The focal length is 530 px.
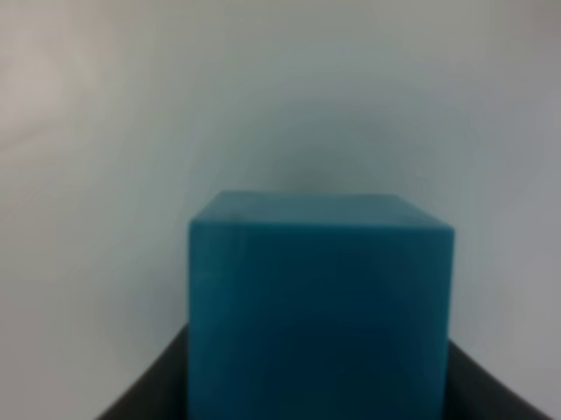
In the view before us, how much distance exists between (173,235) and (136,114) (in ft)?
0.191

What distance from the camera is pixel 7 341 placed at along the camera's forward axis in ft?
0.797

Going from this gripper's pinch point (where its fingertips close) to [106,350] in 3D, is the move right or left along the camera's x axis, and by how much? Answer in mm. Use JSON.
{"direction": "left", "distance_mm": 36}

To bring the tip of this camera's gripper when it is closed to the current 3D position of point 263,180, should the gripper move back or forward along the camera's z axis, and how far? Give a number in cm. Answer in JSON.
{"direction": "forward", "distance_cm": 13.8}

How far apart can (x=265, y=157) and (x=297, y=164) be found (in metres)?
0.017

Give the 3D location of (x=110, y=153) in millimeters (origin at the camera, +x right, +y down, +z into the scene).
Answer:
(-77, -26, 239)

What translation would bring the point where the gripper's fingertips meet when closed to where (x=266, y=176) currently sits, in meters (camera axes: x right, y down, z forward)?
(-0.010, -0.047, 0.138)

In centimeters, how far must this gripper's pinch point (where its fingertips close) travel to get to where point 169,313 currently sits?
15.1

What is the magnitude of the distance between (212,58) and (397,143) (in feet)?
0.330

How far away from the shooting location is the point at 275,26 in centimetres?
24.6

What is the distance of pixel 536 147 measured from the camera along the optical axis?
29.1cm

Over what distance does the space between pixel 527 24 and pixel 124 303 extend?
0.244 meters

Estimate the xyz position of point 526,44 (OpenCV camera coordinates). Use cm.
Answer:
(12.6, -8.6, 27.8)

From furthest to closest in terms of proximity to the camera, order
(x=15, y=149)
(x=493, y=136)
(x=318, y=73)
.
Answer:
(x=493, y=136) > (x=318, y=73) > (x=15, y=149)

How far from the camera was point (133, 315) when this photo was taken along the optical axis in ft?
0.836

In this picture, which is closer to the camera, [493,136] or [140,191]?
[140,191]

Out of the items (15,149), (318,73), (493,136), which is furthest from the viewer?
(493,136)

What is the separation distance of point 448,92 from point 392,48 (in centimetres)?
3.8

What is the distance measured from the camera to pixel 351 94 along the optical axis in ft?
0.855

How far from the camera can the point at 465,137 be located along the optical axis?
0.280 m

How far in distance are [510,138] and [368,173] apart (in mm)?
81

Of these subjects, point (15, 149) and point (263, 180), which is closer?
point (15, 149)

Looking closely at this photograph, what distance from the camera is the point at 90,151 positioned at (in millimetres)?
237

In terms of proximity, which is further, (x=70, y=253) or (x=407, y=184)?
(x=407, y=184)

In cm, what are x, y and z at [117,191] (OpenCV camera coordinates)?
(-7.4, -0.9, 24.3)

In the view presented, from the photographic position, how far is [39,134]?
23.1 cm

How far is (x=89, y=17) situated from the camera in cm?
22.7
